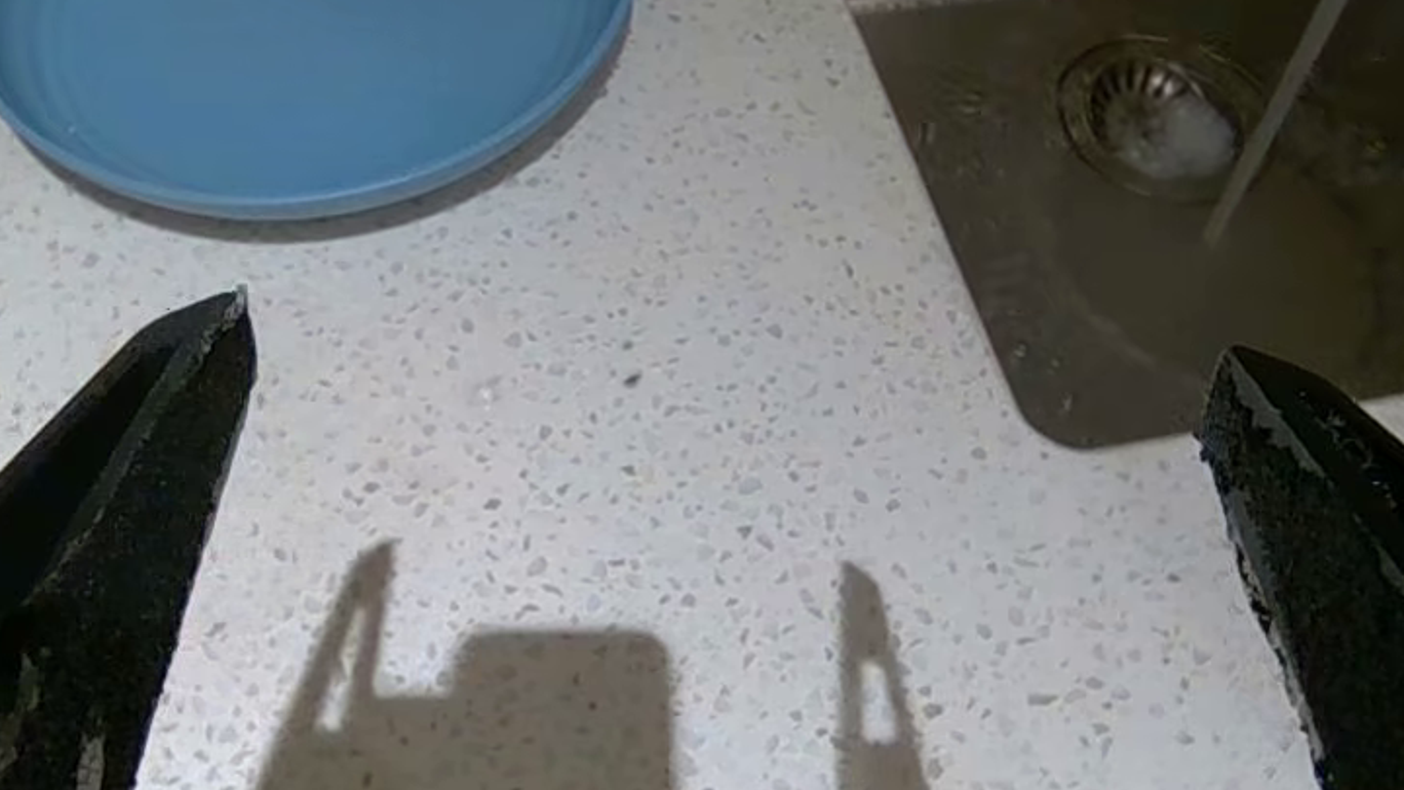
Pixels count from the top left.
Going by the picture, should the drain be shifted right or left to make it more off-centre? Answer: Right.
Sharing only one half of the picture, right or left, which half would mostly leave out the drain? Answer: Left.
